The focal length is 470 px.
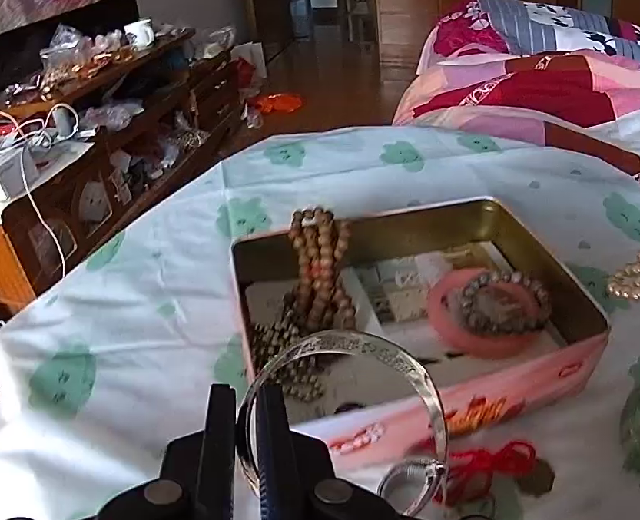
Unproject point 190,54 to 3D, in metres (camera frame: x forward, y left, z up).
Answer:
(1.731, 0.493, 0.834)

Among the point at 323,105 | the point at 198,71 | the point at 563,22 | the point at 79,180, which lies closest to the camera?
the point at 79,180

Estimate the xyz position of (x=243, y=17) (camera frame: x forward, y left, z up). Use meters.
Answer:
(2.925, 0.465, 1.675)

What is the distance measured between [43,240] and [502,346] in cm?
112.8

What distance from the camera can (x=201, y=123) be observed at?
1819 millimetres

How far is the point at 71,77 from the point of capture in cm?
117.4

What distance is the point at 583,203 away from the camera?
402 mm

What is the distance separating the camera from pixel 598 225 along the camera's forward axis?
379 mm

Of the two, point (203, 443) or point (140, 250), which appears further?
point (140, 250)

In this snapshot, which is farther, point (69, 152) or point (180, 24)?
point (180, 24)

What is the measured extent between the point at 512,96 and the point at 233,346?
779 millimetres

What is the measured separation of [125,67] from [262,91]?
5.002 feet

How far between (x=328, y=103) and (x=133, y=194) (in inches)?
54.91

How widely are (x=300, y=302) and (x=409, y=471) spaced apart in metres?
0.124

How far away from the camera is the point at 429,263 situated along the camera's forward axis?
0.351 meters

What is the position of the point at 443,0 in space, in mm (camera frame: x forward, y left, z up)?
(2671, -861, 1662)

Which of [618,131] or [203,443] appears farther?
[618,131]

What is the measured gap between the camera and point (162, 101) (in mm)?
1535

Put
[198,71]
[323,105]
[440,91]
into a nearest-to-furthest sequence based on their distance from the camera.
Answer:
[440,91]
[198,71]
[323,105]

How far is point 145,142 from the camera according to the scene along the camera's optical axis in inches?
61.60

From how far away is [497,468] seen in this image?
20.4 centimetres

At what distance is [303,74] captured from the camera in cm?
304.2

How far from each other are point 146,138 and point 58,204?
561 mm
